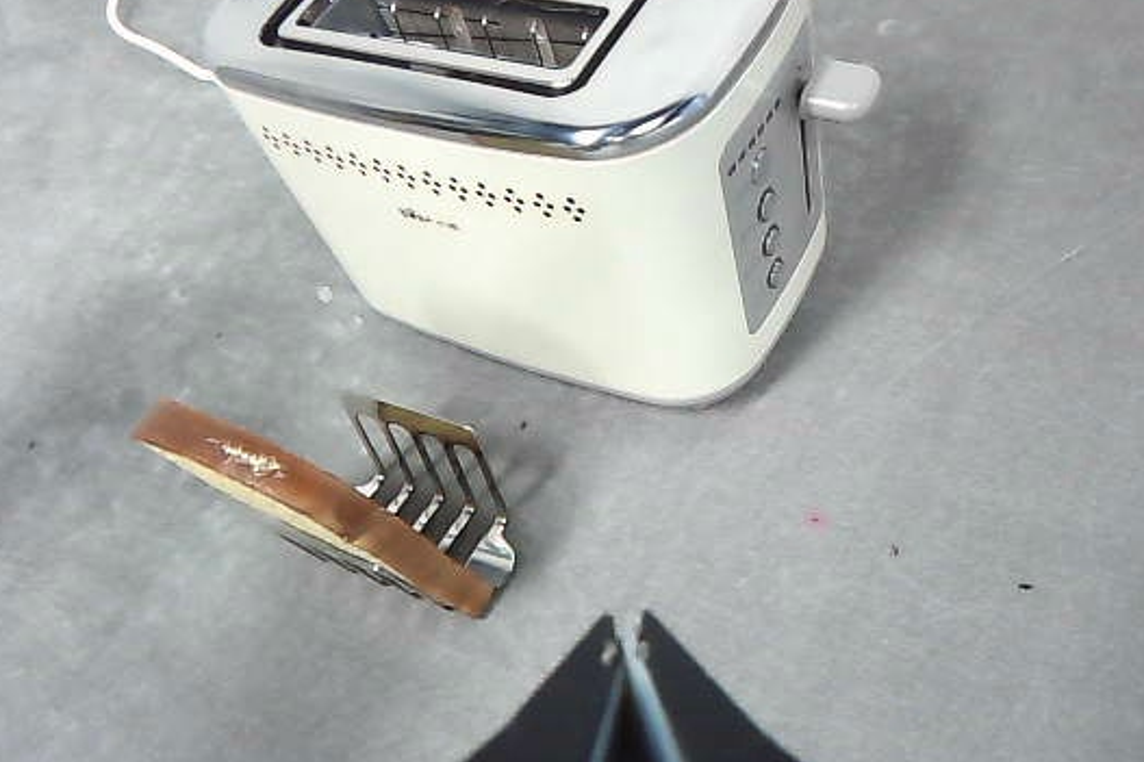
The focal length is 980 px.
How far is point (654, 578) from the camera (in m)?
0.44
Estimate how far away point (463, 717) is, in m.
0.43
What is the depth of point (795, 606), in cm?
42.1
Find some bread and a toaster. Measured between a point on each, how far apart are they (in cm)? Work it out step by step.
Bread: pixel (246, 465), depth ≈ 33.4 cm
Toaster: pixel (545, 140), depth ≈ 34.3 cm
Offset in the image plane ≈ 15.2 cm
Depth offset = 34.3 - 33.4 = 0.9 cm
Distance = √(offset in the image plane² + depth offset²) = √(15.2² + 0.9²) = 15.2 cm
